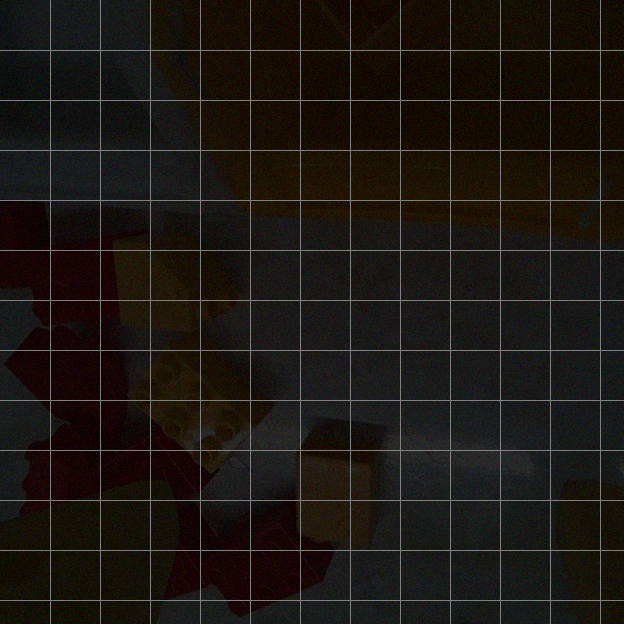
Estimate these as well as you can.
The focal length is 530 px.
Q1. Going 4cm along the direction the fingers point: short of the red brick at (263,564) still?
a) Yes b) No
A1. a

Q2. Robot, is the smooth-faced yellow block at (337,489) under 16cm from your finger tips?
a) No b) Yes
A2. b

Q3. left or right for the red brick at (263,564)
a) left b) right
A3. a

